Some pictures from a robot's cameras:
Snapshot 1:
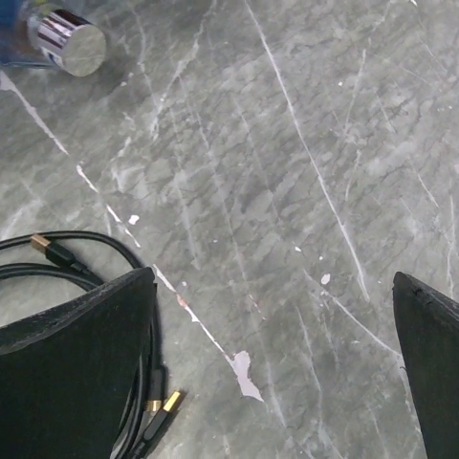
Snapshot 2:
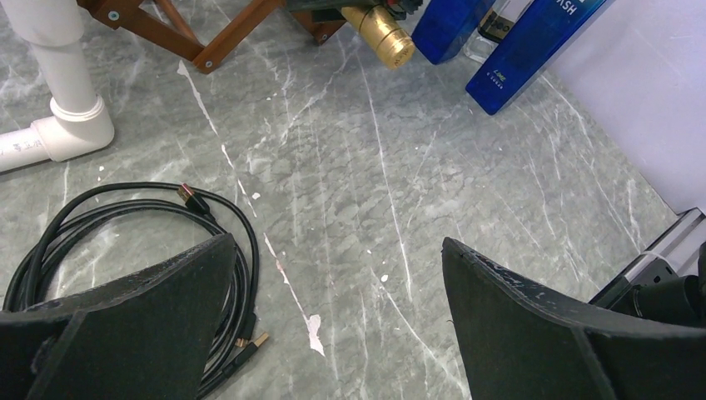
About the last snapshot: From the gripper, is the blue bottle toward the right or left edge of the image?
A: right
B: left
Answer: A: right
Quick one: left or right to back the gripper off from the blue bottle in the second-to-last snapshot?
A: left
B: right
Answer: B: right
